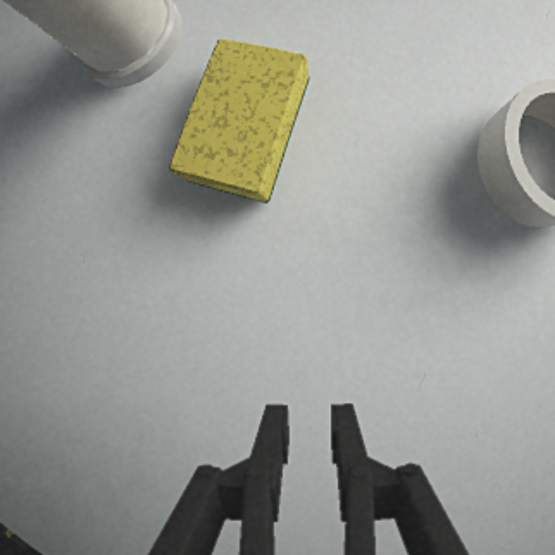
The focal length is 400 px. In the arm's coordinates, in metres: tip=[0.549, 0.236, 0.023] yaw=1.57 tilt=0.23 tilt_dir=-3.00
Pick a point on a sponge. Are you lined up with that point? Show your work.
Sponge: at (242, 119)
Spot straight below the gripper: (317, 352)
Error right in the image ≈ -0.043 m
Error up in the image ≈ 0.148 m
Image right, in the arm's axes = (cos(yaw), sin(yaw)) = (cos(1.57), sin(1.57)) = (0.001, 1.000)
Image up, in the arm's axes = (-sin(yaw), cos(yaw)) = (-1.000, 0.001)
Move = error right · image right + error up · image up = -0.043 · (0.001, 1.000) + 0.148 · (-1.000, 0.001) = (-0.148, -0.043) m
Goal = tip + move = (0.549, 0.236) + (-0.148, -0.043) = (0.401, 0.193) m
Distance to move = √((-0.148)² + (-0.043)²) = 0.154 m
Lined up (within 0.02 m)? 0.154 ≥ 0.02, so no
